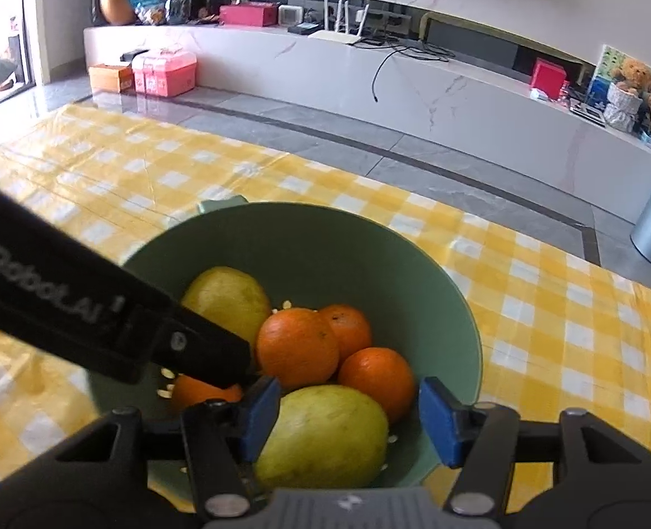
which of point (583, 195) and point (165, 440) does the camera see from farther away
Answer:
Point (583, 195)
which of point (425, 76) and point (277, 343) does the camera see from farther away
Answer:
Point (425, 76)
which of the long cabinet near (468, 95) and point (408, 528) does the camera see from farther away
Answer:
The long cabinet near (468, 95)
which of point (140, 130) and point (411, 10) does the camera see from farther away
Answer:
Point (411, 10)
